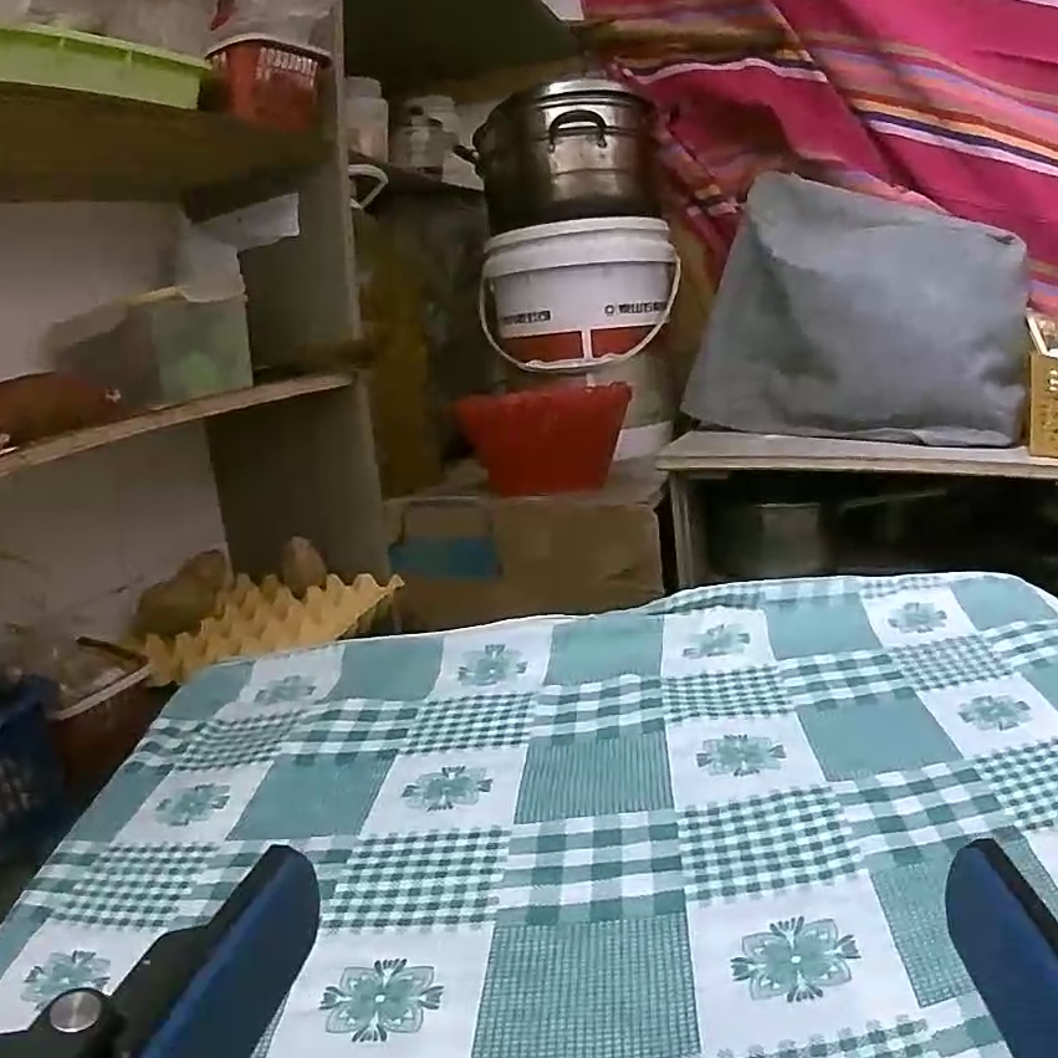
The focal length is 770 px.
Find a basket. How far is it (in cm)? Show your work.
Position in the image: (548, 438)
Endpoints: (472, 447), (618, 433)
Span in the image = sqrt((618 - 472)^2 + (447 - 433)^2) = 147 px
Physical span: about 18.4 cm
Distance = focal length * physical span / span in the image = 770 * 18.4 / 147 = 96.4 cm
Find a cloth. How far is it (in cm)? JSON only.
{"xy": [1046, 78], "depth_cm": 87.6}
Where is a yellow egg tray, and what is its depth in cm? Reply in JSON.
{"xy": [257, 617], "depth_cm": 81.8}
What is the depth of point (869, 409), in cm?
95.0
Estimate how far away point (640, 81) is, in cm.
109.8
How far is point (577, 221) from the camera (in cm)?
97.2
